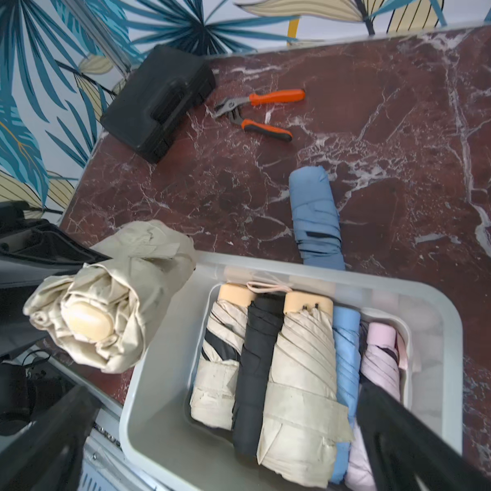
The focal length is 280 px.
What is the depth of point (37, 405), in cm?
45.1
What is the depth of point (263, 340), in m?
0.316
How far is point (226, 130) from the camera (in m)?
0.573
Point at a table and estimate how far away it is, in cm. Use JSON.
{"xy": [477, 169], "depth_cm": 37.2}
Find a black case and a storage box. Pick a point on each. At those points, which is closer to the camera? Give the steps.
Black case: pixel (158, 102), depth ≈ 59.2 cm
Storage box: pixel (443, 322), depth ≈ 21.7 cm
Compare the depths: 21.7 < 59.2
Closer: storage box
